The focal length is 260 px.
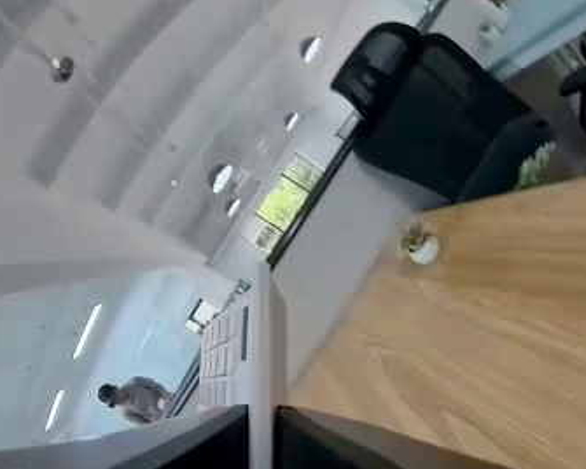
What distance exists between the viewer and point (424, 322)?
1.406 ft

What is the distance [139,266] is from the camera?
9.900 ft

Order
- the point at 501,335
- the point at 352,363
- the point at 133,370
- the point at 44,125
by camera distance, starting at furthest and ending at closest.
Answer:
the point at 133,370 > the point at 44,125 > the point at 352,363 > the point at 501,335

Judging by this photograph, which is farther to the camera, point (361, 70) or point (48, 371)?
point (48, 371)

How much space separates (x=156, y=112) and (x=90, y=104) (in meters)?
1.414

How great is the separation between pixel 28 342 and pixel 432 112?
6.083 m

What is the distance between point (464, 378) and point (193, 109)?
5.713 meters

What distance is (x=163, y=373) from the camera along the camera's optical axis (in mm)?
4801

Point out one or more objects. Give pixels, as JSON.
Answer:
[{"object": "calculator", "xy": [256, 335]}]

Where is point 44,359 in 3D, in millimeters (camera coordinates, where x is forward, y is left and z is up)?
(3778, 5242, -2419)

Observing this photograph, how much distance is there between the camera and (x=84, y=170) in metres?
3.148

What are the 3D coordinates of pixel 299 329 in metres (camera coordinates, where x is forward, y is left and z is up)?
(0.739, -0.023, -0.277)

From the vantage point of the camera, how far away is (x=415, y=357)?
388 millimetres

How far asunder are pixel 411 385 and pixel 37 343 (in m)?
6.146

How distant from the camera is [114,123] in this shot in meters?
3.267

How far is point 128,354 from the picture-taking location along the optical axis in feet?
15.414

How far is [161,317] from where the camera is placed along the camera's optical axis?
507.0cm

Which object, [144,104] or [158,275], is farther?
[158,275]
